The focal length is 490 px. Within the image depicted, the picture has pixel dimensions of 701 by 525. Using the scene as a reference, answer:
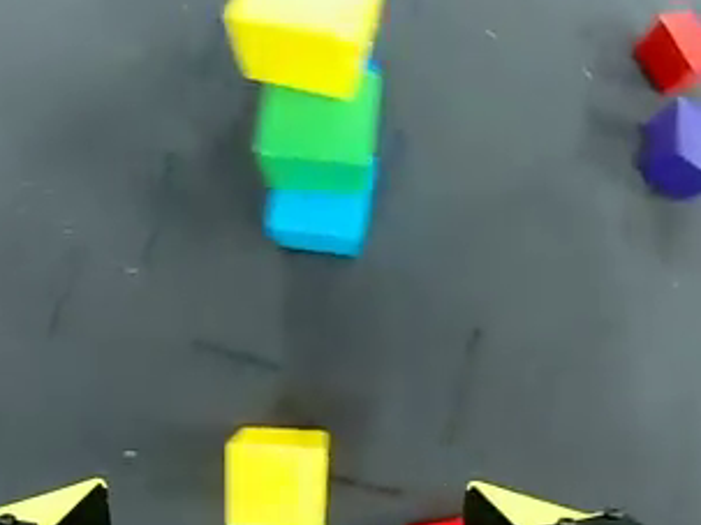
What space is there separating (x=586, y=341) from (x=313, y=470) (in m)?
0.120

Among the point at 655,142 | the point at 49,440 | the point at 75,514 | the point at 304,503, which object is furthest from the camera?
the point at 655,142

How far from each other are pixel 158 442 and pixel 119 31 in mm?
187

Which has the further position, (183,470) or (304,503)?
(183,470)

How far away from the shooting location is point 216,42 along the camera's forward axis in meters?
0.195

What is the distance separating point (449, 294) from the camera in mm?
181

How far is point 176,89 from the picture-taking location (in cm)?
19.0

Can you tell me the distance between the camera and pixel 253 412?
17.1cm

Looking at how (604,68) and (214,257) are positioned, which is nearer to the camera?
(214,257)

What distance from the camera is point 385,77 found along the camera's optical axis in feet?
0.637

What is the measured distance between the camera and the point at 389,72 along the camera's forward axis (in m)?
0.195

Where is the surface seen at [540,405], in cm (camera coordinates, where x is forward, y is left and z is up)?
(17.5, -7.6, -5.4)

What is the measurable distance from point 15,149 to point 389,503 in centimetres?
22.5

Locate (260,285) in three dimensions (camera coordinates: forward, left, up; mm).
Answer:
(178, 33, -8)

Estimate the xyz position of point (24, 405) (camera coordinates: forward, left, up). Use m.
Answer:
(0.165, 0.136, -0.059)

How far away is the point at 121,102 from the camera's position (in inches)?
7.42

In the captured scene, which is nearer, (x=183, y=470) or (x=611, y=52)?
(x=183, y=470)

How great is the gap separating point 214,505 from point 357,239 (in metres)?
0.113

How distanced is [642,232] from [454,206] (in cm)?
9.0

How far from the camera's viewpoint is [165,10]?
0.197 m

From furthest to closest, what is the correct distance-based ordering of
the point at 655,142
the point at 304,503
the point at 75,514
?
the point at 655,142
the point at 304,503
the point at 75,514

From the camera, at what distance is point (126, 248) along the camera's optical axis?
178mm

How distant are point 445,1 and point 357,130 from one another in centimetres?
12.4
